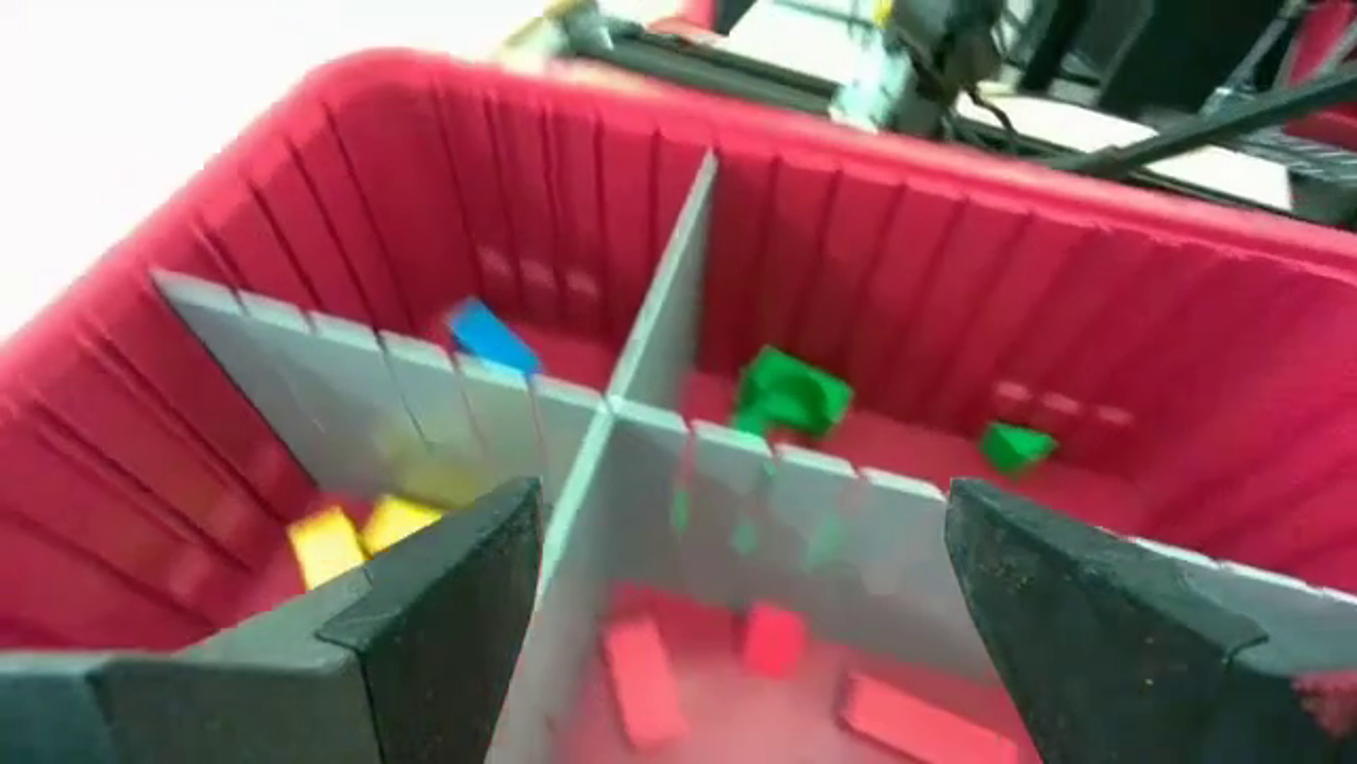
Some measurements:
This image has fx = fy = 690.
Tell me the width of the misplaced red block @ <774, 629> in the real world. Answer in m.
0.033m
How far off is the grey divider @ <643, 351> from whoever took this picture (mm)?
289mm
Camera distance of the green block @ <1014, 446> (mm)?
451mm
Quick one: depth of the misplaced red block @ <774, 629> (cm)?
37.9cm
